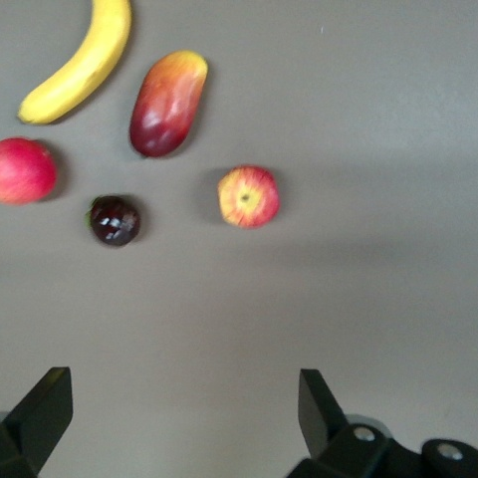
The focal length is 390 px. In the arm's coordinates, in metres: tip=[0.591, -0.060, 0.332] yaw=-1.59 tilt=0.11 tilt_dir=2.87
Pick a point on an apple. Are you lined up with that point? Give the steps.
Apple: at (249, 194)
Going straight down, the gripper lands at: (208, 241)
Gap right in the picture ≈ 0.046 m
Gap up in the picture ≈ 0.063 m
Picture right, in the arm's axes = (cos(yaw), sin(yaw)) = (cos(-1.59), sin(-1.59)) = (-0.019, -1.000)
Picture up, in the arm's axes = (-sin(yaw), cos(yaw)) = (1.000, -0.019)
Move = gap right × picture right + gap up × picture up = 0.046 × (-0.019, -1.000) + 0.063 × (1.000, -0.019) = (0.062, -0.047) m
Target = tip + move = (0.591, -0.060) + (0.062, -0.047) = (0.653, -0.107) m
Distance to move = √(0.062² + (-0.047)²) = 0.078 m
Lined up (within 0.02 m)? 0.078 ≥ 0.02, so no
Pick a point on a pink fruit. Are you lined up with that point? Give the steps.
Pink fruit: at (17, 171)
Going straight down, the gripper lands at: (208, 241)
Gap right in the picture ≈ -0.201 m
Gap up in the picture ≈ 0.091 m
Picture right, in the arm's axes = (cos(yaw), sin(yaw)) = (cos(-1.59), sin(-1.59)) = (-0.019, -1.000)
Picture up, in the arm's axes = (-sin(yaw), cos(yaw)) = (1.000, -0.019)
Move = gap right × picture right + gap up × picture up = -0.201 × (-0.019, -1.000) + 0.091 × (1.000, -0.019) = (0.095, 0.199) m
Target = tip + move = (0.591, -0.060) + (0.095, 0.199) = (0.686, 0.139) m
Distance to move = √(0.095² + 0.199²) = 0.221 m
Lined up (within 0.02 m)? 0.221 ≥ 0.02, so no
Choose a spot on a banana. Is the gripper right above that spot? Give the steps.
Banana: at (88, 69)
Going straight down, the gripper lands at: (208, 241)
Gap right in the picture ≈ -0.125 m
Gap up in the picture ≈ 0.197 m
Picture right, in the arm's axes = (cos(yaw), sin(yaw)) = (cos(-1.59), sin(-1.59)) = (-0.019, -1.000)
Picture up, in the arm's axes = (-sin(yaw), cos(yaw)) = (1.000, -0.019)
Move = gap right × picture right + gap up × picture up = -0.125 × (-0.019, -1.000) + 0.197 × (1.000, -0.019) = (0.199, 0.121) m
Target = tip + move = (0.591, -0.060) + (0.199, 0.121) = (0.790, 0.061) m
Distance to move = √(0.199² + 0.121²) = 0.233 m
Lined up (within 0.02 m)? 0.233 ≥ 0.02, so no
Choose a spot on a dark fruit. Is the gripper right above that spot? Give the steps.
Dark fruit: at (114, 218)
Going straight down, the gripper lands at: (208, 241)
Gap right in the picture ≈ -0.104 m
Gap up in the picture ≈ 0.037 m
Picture right, in the arm's axes = (cos(yaw), sin(yaw)) = (cos(-1.59), sin(-1.59)) = (-0.019, -1.000)
Picture up, in the arm's axes = (-sin(yaw), cos(yaw)) = (1.000, -0.019)
Move = gap right × picture right + gap up × picture up = -0.104 × (-0.019, -1.000) + 0.037 × (1.000, -0.019) = (0.039, 0.103) m
Target = tip + move = (0.591, -0.060) + (0.039, 0.103) = (0.630, 0.043) m
Distance to move = √(0.039² + 0.103²) = 0.110 m
Lined up (within 0.02 m)? 0.110 ≥ 0.02, so no
